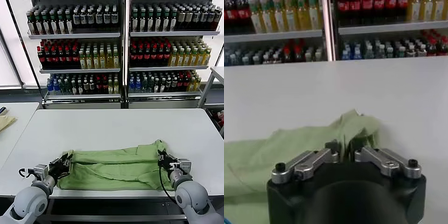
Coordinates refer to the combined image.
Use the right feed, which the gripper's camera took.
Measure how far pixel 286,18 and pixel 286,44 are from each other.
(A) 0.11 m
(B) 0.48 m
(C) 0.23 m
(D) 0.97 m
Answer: (C) 0.23 m
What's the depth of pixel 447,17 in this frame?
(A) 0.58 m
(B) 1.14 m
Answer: (B) 1.14 m
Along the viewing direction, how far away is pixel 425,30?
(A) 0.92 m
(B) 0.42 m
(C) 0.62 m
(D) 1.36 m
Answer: (D) 1.36 m
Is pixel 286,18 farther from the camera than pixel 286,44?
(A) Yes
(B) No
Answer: (B) No
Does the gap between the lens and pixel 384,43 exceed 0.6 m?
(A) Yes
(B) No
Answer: (A) Yes
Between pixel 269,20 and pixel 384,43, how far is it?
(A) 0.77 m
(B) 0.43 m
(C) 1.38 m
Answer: (A) 0.77 m
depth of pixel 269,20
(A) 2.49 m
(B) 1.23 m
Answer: (B) 1.23 m
